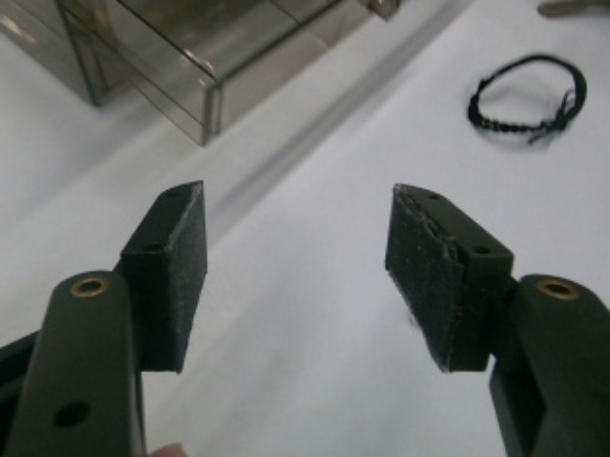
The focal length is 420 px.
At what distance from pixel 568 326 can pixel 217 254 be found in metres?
0.124

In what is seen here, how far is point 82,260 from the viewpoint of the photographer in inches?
6.07

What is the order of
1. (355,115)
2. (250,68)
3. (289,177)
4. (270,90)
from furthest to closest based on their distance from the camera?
1. (355,115)
2. (289,177)
3. (270,90)
4. (250,68)

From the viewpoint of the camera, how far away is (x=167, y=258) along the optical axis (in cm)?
7.6

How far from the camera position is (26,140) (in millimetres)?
174

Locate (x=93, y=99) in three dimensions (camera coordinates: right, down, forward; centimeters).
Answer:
(-9.5, -5.8, 18.2)

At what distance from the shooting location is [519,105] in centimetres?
23.7

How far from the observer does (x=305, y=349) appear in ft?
0.507

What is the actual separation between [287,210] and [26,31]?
141 mm

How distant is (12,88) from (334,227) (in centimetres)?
16.3

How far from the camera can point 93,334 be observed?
61 millimetres

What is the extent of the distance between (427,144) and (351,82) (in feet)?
0.169

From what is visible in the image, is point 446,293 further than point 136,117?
No

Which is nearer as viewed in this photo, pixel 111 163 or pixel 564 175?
pixel 111 163

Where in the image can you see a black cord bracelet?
[527,97]

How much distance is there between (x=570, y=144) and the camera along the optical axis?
230 millimetres

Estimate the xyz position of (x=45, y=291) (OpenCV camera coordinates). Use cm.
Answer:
(-9.5, 2.3, 14.7)

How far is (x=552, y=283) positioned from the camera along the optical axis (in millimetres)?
76
